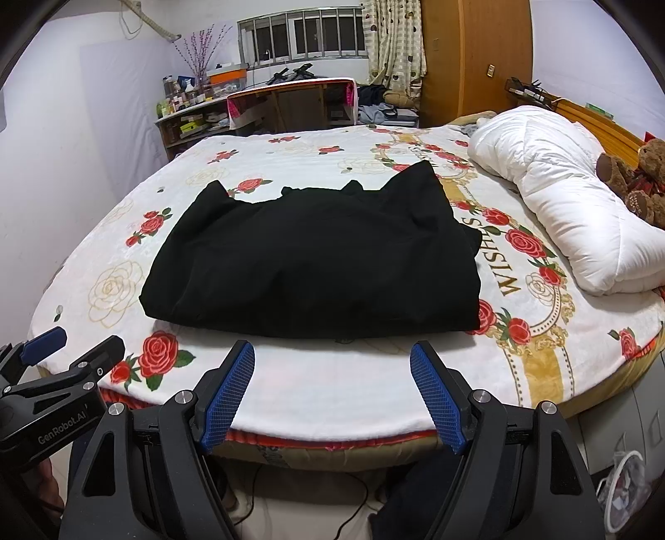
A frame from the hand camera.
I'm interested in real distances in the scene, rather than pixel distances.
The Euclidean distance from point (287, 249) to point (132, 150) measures 187 centimetres.
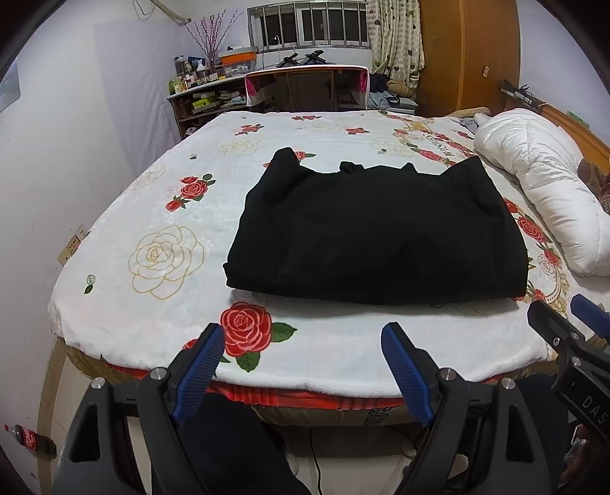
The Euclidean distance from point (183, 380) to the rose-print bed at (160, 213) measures 59 centimetres.
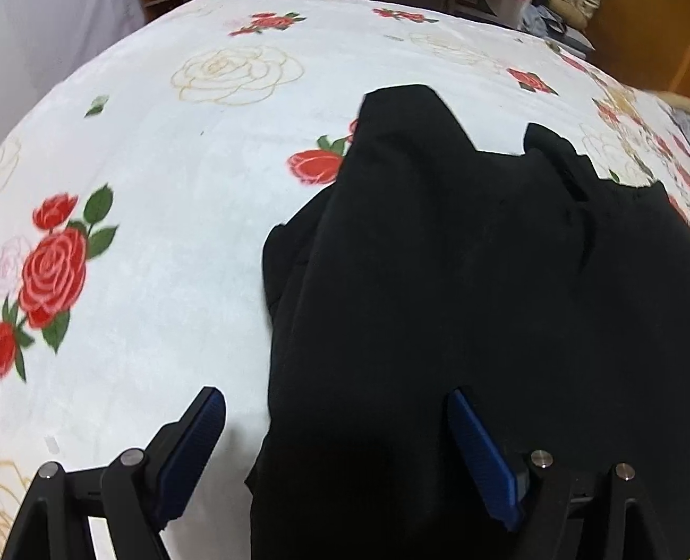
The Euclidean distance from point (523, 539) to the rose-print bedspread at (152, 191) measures 31 centimetres.
